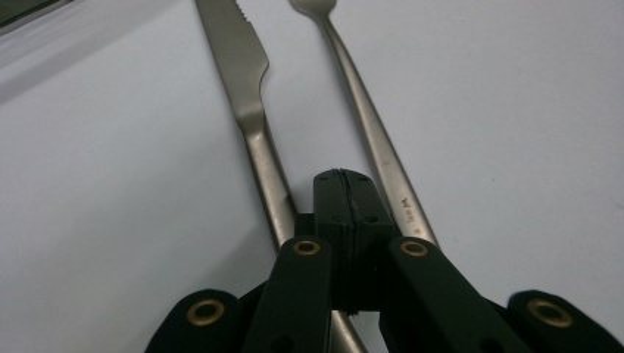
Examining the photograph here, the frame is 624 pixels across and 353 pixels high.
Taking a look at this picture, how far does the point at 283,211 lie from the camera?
105 millimetres

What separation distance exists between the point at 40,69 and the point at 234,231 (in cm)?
10.6

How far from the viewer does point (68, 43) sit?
0.134 metres

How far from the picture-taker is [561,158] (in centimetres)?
13.4

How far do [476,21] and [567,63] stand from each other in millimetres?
48

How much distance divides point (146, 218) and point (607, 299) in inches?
6.51

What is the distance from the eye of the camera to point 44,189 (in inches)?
4.37

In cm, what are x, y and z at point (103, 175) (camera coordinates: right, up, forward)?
(-7.5, 0.0, 11.4)

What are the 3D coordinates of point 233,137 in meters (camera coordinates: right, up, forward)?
(-0.031, 0.015, 0.124)

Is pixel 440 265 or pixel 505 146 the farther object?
pixel 505 146

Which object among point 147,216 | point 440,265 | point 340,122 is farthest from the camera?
point 340,122

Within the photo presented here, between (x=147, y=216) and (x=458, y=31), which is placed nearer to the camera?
(x=147, y=216)

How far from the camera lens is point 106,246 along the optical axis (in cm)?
10.6

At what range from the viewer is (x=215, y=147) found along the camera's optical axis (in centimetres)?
12.2

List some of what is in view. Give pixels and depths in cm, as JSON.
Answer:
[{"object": "knife", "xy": [249, 111], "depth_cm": 12.8}, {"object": "fork", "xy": [373, 125], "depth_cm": 12.8}]

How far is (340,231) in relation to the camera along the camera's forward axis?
0.249 feet

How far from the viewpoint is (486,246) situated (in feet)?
0.383

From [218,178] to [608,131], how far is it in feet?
0.558
